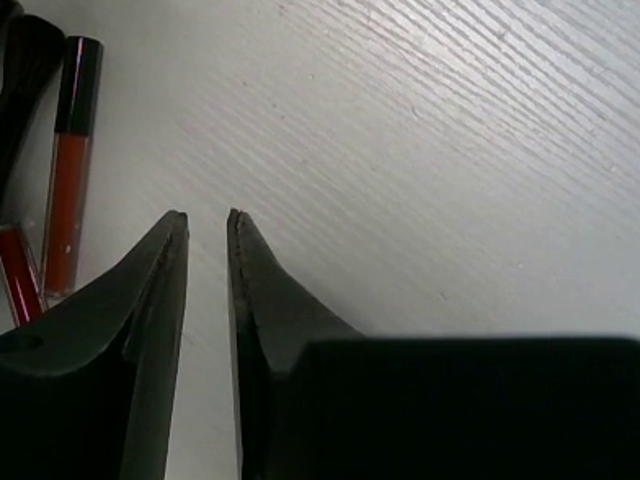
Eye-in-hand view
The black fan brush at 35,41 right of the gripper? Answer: nope
